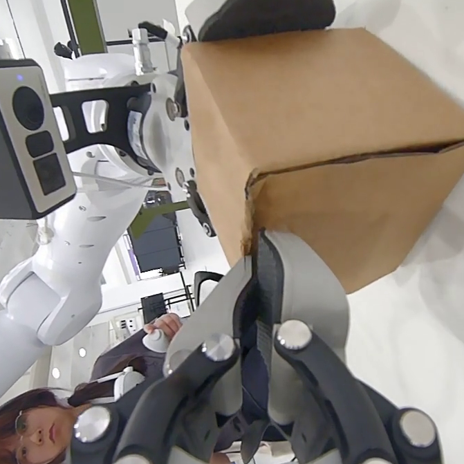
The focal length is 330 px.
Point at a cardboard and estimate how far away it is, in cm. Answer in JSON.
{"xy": [320, 137], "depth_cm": 9.7}
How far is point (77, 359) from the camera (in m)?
5.33
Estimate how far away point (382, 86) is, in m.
0.11
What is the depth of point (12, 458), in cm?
72.7
